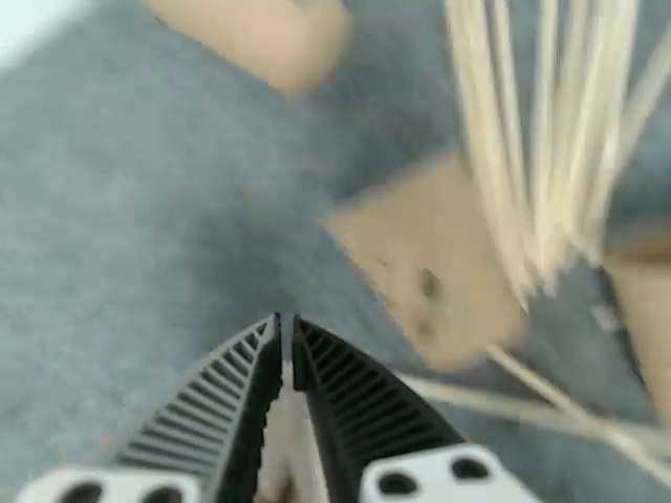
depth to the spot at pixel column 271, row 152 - 0.244 m.
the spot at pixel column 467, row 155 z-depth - 0.232 m.
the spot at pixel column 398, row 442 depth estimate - 0.085 m.
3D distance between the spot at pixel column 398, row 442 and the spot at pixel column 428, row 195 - 0.164 m.
